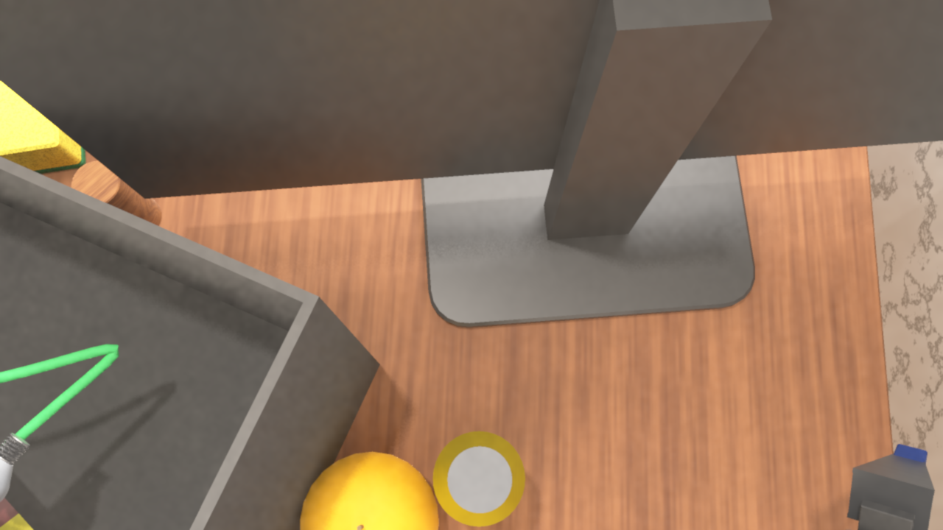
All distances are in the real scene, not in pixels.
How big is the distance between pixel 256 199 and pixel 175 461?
182 mm

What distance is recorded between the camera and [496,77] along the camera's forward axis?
368 millimetres

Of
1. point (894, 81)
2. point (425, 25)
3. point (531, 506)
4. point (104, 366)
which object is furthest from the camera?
point (531, 506)

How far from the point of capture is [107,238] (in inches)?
17.54

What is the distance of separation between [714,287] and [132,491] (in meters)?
0.40

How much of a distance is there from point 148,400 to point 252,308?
0.374 feet

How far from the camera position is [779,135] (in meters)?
0.47

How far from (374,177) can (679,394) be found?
0.796ft

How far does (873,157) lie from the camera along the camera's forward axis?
0.71m

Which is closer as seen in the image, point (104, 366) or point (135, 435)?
point (104, 366)

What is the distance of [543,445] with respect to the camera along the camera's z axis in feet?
1.71

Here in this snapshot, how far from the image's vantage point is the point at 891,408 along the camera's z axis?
26.08 inches

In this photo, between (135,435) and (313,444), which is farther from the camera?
(135,435)

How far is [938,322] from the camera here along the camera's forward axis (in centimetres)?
60.0

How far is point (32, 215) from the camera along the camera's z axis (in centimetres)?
54.2

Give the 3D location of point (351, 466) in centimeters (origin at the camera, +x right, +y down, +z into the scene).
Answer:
(-6.9, 11.5, 46.1)

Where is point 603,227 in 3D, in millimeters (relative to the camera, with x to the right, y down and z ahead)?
(86, -24, 527)
